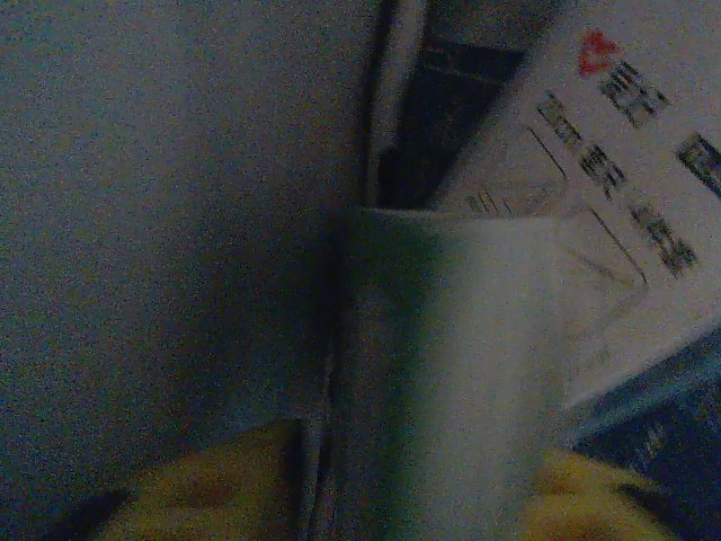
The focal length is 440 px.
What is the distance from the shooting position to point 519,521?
0.182 feet

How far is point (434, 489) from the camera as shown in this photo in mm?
52

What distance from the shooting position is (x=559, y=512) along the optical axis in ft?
0.189

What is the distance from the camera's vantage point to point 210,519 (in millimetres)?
57

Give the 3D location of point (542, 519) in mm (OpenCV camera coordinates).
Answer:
(24, 33, 57)

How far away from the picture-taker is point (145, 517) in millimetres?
57

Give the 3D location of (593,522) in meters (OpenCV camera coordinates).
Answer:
(0.030, 0.033, 0.057)

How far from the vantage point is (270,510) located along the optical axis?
63mm

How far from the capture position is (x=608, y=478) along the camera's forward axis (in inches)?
2.49

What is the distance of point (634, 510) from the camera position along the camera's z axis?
0.056 metres
